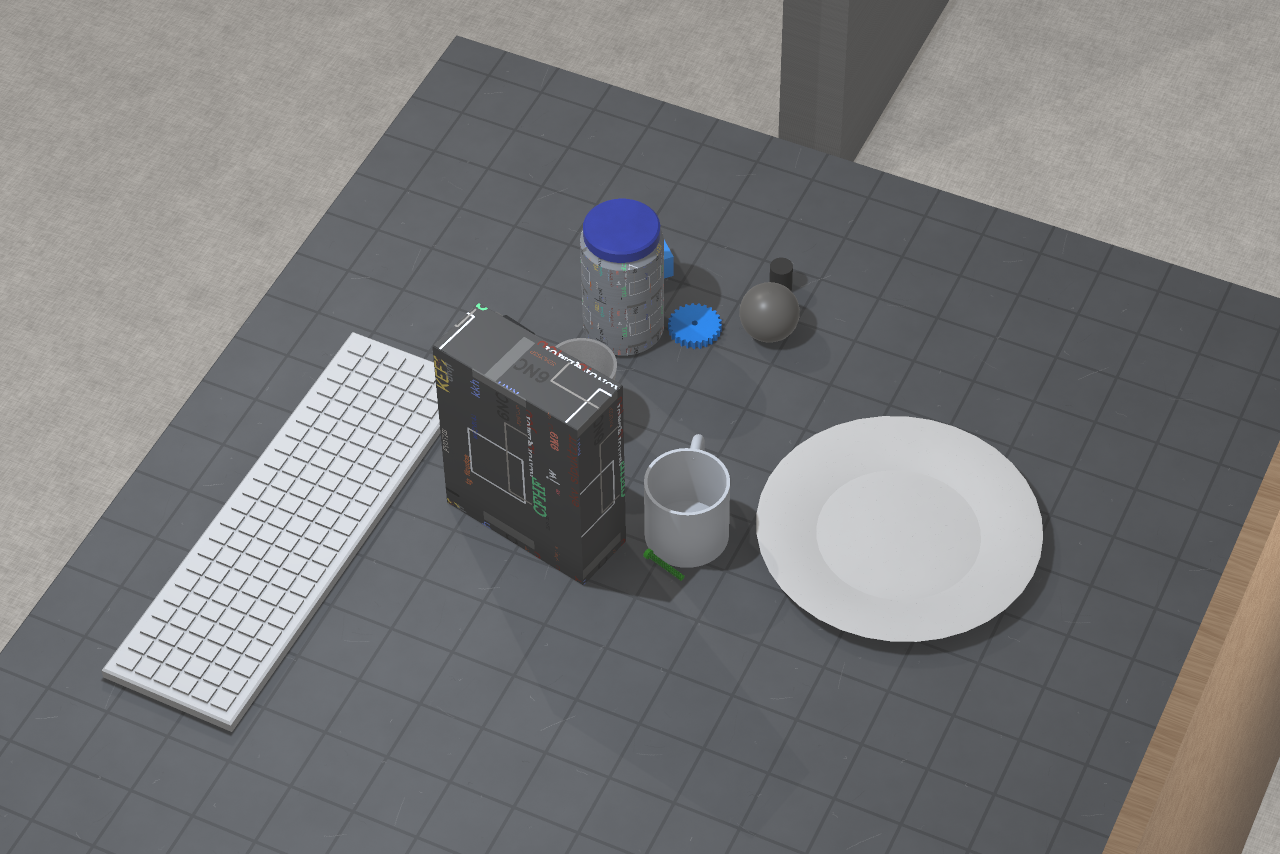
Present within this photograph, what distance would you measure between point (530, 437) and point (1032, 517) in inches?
18.44

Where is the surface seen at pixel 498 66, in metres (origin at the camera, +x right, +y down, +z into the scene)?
(-0.145, -0.370, 3.081)

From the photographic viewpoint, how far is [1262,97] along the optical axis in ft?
13.283

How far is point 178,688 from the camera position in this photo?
256.6cm

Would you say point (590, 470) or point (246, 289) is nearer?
point (590, 470)

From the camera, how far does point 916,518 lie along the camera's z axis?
269.3cm

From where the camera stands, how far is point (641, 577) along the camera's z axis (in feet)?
8.722

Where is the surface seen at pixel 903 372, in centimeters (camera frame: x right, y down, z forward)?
(24.7, -5.1, 280.9)

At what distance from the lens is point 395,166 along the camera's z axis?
2990 millimetres

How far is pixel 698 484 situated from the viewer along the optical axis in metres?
2.687

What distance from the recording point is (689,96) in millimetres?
4061

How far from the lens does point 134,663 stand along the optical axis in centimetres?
258.3

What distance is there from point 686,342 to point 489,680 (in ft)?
1.373

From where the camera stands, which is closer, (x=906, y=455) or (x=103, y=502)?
(x=906, y=455)

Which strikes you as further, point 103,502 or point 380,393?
point 103,502

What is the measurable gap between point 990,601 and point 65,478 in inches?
56.56

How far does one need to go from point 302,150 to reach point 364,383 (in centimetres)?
127.5
